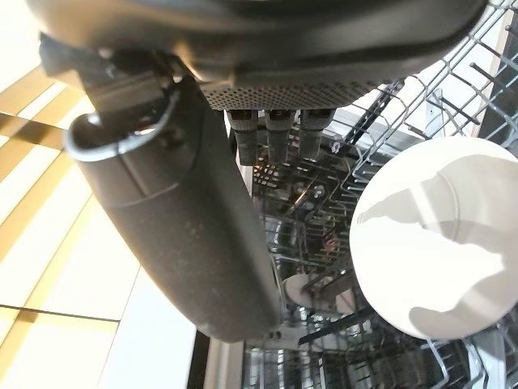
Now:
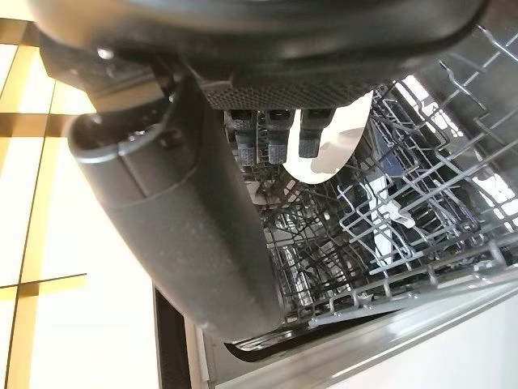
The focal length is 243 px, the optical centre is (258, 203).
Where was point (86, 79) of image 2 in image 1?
on the gripper
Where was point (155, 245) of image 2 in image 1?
on the gripper
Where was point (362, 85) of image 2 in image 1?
on the gripper
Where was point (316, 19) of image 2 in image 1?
on the gripper
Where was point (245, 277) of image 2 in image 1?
on the gripper
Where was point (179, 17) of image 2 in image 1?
on the gripper
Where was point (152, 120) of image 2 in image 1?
on the gripper
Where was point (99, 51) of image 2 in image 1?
on the gripper
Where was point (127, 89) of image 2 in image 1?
on the gripper
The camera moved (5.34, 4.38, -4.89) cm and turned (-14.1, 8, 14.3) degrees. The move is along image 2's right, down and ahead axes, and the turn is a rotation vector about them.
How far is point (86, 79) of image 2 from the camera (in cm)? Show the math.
Match in image 1: it moves with the camera, so can't triangulate
Depth: about 4.4 cm
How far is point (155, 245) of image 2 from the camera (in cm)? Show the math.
Match in image 1: it moves with the camera, so can't triangulate
Depth: about 5.3 cm
